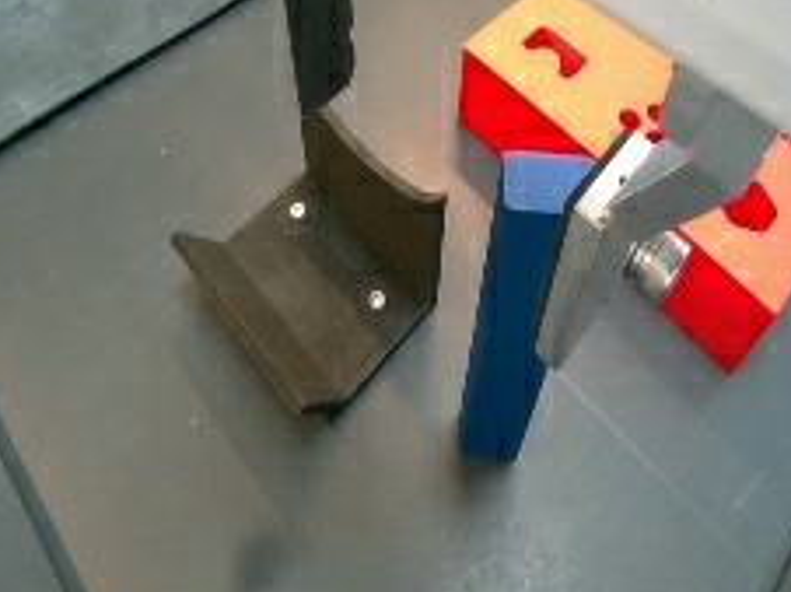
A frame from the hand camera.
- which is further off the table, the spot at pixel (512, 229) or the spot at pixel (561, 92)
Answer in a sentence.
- It's the spot at pixel (512, 229).
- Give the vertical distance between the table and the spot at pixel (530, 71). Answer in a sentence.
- Its height is 50 millimetres.
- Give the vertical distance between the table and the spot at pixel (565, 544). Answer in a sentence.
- It's 0 millimetres up.
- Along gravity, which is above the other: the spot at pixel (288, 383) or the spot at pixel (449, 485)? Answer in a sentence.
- It's the spot at pixel (288, 383).
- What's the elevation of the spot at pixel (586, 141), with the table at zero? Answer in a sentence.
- Its height is 51 millimetres.
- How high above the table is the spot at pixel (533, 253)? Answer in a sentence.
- It's 133 millimetres up.
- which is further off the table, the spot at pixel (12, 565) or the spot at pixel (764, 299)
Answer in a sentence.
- The spot at pixel (764, 299) is higher.
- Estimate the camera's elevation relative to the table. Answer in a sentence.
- It's 283 millimetres up.
